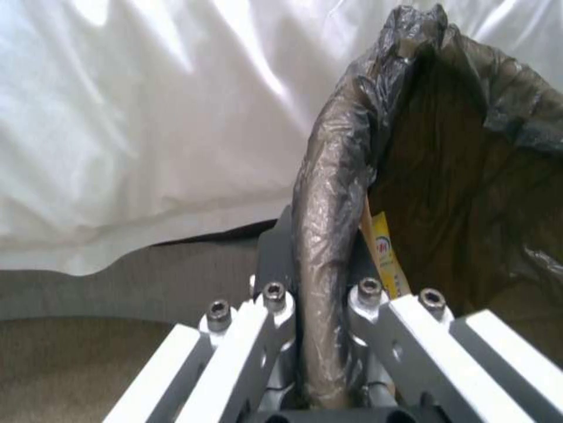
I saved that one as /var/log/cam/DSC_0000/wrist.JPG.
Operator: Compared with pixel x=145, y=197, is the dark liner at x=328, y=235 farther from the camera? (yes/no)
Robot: No.
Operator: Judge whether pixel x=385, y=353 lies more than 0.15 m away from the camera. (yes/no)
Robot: No.
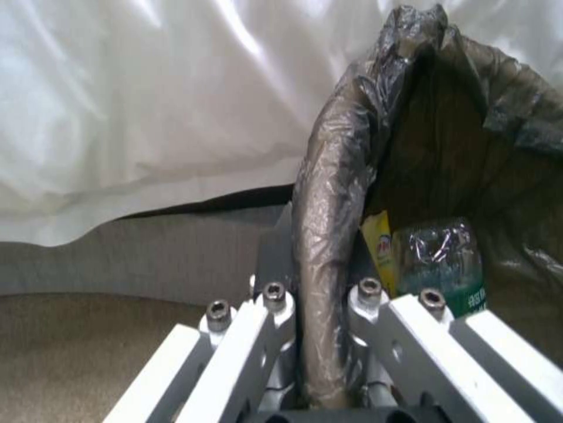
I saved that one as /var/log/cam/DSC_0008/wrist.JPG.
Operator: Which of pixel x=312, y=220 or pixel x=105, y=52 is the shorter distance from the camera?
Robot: Pixel x=312, y=220.
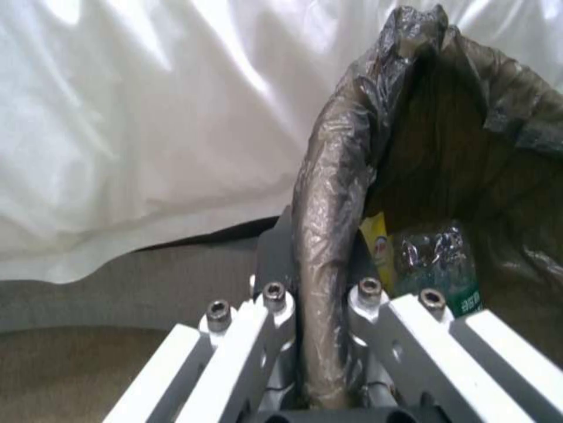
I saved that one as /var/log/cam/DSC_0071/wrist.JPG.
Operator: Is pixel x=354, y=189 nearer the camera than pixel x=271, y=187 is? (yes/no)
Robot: Yes.
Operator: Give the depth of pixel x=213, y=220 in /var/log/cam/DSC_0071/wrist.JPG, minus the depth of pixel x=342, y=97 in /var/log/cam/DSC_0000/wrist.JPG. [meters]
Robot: 0.225 m.
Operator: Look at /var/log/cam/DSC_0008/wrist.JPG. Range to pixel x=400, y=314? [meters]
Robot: 0.082 m.
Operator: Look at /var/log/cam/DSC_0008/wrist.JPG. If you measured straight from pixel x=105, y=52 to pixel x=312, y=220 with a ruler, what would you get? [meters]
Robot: 0.219 m.
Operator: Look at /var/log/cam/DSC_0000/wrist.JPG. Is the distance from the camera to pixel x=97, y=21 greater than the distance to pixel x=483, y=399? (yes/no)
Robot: Yes.
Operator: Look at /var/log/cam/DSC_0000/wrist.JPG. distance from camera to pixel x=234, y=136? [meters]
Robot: 0.282 m.
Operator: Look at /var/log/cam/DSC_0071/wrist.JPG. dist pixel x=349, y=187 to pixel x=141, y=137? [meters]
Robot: 0.218 m.
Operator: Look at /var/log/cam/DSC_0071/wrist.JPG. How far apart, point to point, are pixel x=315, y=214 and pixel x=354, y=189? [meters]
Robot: 0.020 m.
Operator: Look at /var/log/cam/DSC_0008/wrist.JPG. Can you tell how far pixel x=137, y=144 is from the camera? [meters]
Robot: 0.281 m.
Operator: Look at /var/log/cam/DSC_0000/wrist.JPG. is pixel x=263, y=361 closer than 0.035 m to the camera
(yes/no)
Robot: No.
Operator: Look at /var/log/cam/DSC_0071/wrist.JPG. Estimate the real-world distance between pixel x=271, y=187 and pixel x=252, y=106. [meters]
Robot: 0.086 m.
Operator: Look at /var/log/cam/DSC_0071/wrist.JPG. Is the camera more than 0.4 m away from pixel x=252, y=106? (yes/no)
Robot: No.
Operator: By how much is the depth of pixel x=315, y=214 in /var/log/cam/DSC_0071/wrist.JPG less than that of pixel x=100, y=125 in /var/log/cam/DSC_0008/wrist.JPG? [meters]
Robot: 0.150 m.
